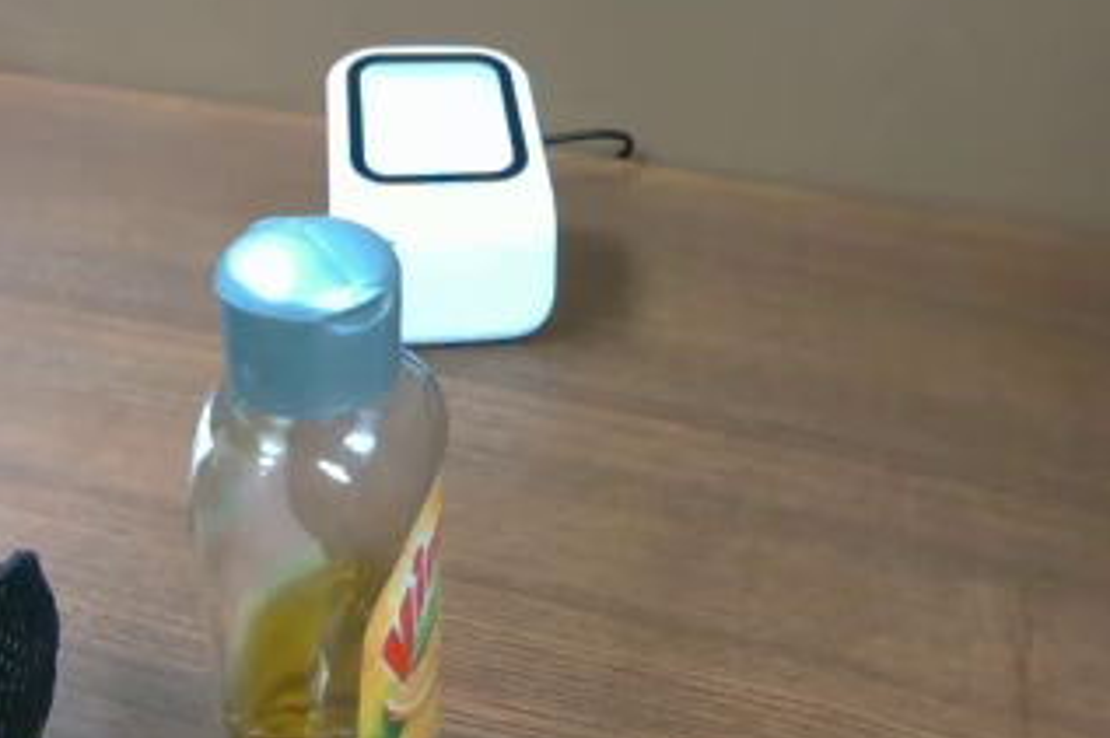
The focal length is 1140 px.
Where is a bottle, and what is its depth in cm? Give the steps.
Pixel: (320, 438)
Edges: (194, 531), (435, 526)
Apparent size = √((435 - 194)² + (531 - 526)²) = 241 px
Physical size ≈ 4.3 cm
Distance from the camera = focal length · physical size / apparent size = 1140 · 4.3 / 241 = 20.3 cm
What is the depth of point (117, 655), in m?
0.312
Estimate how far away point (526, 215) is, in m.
0.453
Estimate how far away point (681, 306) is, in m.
0.504
